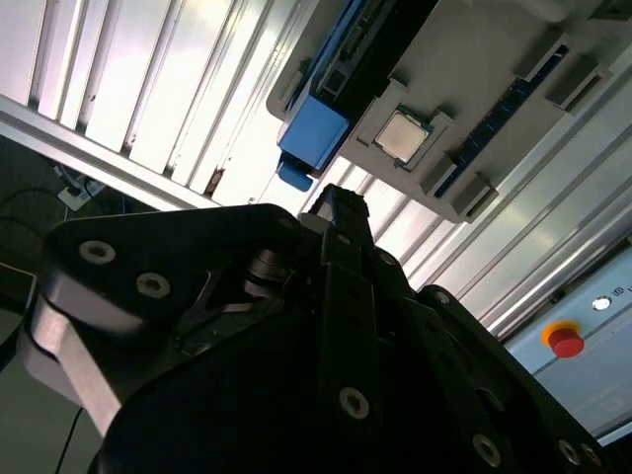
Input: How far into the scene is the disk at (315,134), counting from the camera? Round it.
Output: 17 centimeters
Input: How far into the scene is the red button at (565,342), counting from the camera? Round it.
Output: 38 centimeters
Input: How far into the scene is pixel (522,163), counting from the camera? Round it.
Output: 34 centimeters
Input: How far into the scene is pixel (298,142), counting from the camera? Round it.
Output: 17 centimeters
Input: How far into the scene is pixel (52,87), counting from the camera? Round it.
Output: 32 centimeters
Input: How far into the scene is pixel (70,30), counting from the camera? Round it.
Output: 30 centimeters
